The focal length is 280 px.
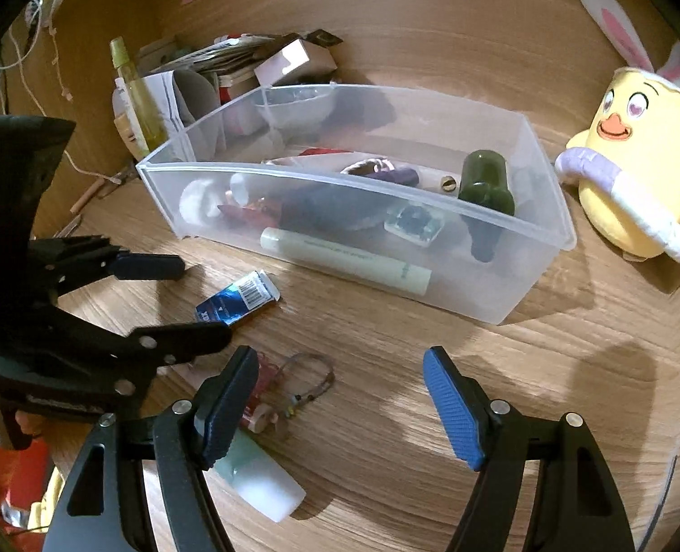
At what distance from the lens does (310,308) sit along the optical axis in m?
0.158

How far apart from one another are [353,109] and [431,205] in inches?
7.03

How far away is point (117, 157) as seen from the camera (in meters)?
0.341

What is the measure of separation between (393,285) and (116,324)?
204 mm

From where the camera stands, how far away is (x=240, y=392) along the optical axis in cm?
8.6

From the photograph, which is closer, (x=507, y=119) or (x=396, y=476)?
(x=396, y=476)

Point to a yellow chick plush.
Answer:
[636,179]

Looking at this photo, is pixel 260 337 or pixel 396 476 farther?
pixel 260 337

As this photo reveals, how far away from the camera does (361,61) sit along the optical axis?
0.877 feet

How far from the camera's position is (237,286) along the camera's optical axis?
0.535 ft

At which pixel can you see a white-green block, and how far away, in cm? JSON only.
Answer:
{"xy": [258, 477], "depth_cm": 9.0}

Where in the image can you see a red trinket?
(260, 387)

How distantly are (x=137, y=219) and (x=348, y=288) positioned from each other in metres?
0.253

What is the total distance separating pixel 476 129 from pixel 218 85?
28.6 cm

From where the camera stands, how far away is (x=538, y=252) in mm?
89

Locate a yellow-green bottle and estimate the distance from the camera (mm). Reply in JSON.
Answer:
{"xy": [139, 98], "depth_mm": 230}

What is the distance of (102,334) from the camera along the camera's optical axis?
0.080 m

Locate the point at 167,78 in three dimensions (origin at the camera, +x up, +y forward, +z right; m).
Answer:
(0.218, 0.202, -0.188)

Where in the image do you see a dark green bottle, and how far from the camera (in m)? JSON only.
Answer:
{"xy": [486, 182], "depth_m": 0.157}

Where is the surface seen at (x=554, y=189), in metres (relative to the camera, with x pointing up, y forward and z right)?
(0.041, 0.098, 0.101)

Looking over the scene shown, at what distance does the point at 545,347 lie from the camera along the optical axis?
0.410 feet

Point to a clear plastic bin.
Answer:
(515, 293)
